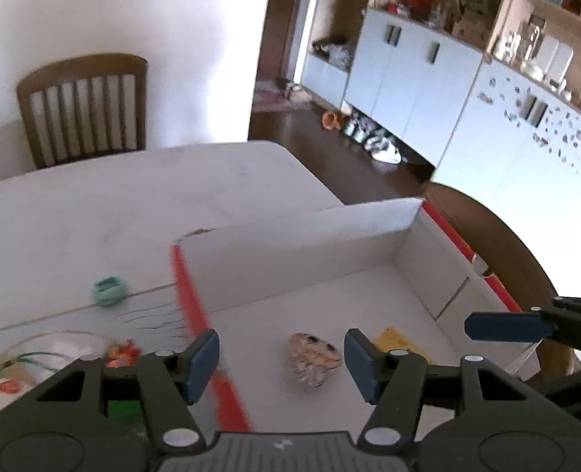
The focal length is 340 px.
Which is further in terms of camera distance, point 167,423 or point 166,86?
point 166,86

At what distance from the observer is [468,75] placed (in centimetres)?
160.3

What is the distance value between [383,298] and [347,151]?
205.5cm

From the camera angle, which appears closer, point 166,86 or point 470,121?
point 166,86

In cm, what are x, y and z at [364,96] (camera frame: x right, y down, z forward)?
(55.1, -103.9, 236.4)

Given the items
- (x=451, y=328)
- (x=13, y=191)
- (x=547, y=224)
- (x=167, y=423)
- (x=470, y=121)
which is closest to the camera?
(x=167, y=423)

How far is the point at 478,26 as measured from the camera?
1.577m

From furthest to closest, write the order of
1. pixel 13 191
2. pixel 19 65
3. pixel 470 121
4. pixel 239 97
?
1. pixel 470 121
2. pixel 239 97
3. pixel 19 65
4. pixel 13 191

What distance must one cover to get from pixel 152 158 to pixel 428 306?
46.9 cm

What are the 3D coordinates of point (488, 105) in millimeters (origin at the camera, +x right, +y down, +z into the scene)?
(1078, -722, 1555)

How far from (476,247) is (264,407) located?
485mm

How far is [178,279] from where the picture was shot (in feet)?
0.879

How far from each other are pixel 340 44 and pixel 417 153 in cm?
123.1

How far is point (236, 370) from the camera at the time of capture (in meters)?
0.299

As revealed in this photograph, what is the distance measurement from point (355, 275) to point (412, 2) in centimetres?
253.6

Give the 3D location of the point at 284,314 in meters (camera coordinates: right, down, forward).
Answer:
(-0.007, 0.083, 0.357)

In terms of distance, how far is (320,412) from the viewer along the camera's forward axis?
0.927ft

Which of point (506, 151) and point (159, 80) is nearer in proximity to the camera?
point (159, 80)

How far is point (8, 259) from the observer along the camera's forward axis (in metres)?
0.327

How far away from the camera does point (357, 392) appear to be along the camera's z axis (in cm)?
30.3

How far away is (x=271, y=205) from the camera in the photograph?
493mm

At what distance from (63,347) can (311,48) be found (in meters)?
3.071

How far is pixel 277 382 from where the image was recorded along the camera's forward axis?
0.978 ft
